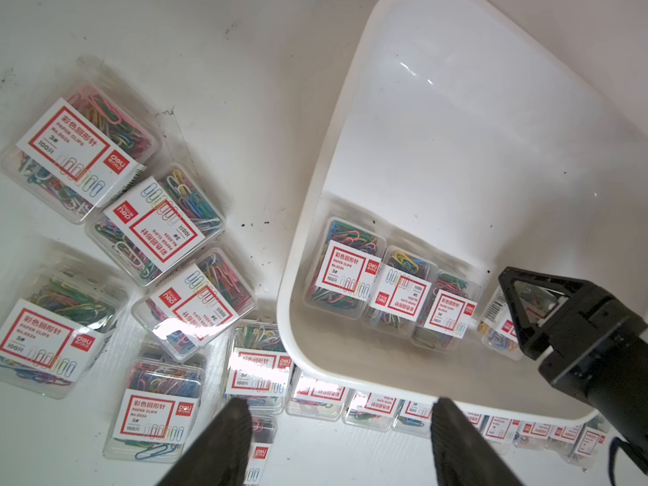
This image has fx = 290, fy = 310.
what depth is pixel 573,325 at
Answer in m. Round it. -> 0.20
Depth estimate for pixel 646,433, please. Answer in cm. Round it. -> 16
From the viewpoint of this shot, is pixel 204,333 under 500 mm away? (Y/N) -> Y
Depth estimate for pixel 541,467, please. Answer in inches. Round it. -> 14
